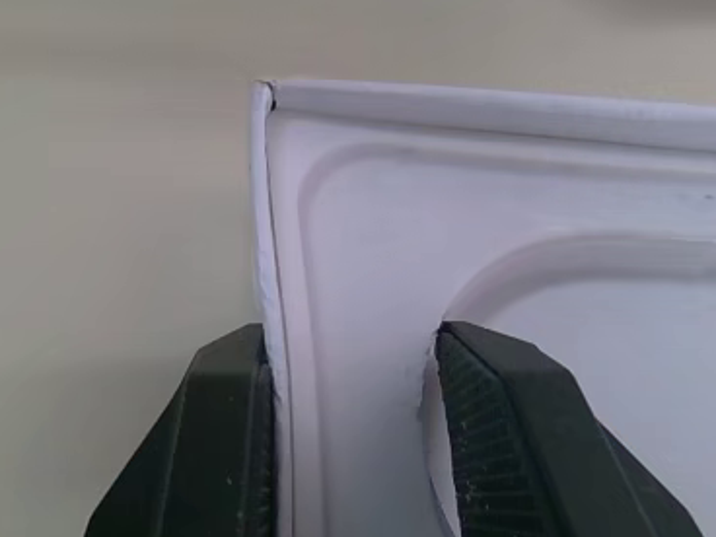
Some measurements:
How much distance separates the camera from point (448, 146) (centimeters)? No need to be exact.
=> 11 centimeters.
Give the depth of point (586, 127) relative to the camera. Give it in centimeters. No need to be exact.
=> 12 centimeters.
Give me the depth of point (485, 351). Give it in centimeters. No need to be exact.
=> 8 centimeters.
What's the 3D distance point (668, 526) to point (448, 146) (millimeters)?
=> 65 millimeters.
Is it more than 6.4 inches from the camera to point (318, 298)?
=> No.
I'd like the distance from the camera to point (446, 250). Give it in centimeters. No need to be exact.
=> 11 centimeters.
